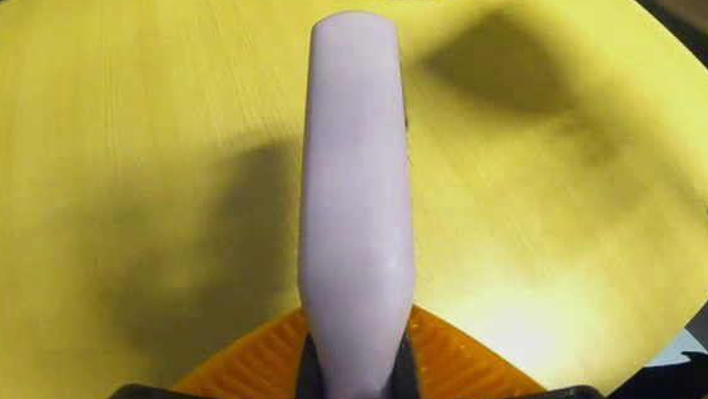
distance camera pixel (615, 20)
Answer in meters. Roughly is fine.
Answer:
0.36
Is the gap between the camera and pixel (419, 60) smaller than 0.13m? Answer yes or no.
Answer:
no
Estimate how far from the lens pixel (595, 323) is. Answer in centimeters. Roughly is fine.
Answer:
24
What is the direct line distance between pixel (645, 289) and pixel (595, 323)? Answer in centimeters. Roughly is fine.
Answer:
6
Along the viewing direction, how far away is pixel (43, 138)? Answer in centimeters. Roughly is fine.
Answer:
26
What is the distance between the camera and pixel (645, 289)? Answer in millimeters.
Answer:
245
